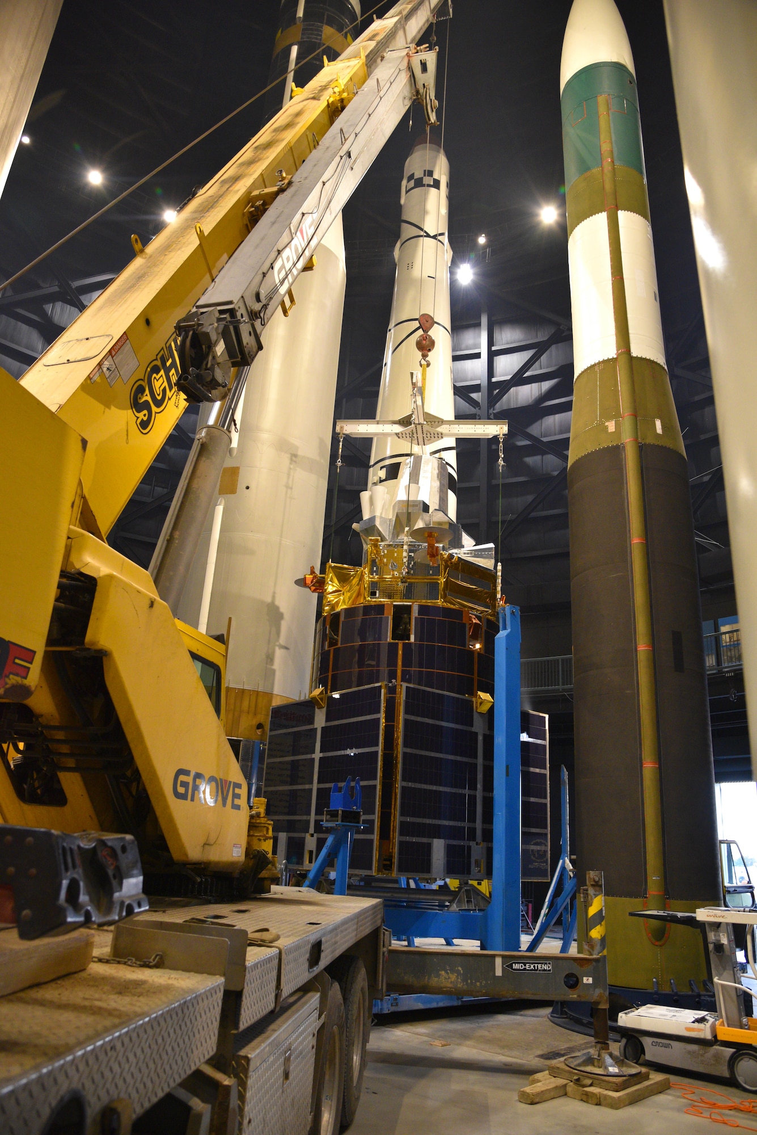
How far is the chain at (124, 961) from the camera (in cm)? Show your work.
Edges: (93, 961), (162, 957)
Actual size ≈ 23.5 cm
Apparent size = √((162 − 93)² + (961 − 957)²) = 69 px
Focal length ≈ 740 px
Distance = focal length × actual size ÷ apparent size = 740 × 23.5 ÷ 69 = 252.0 cm
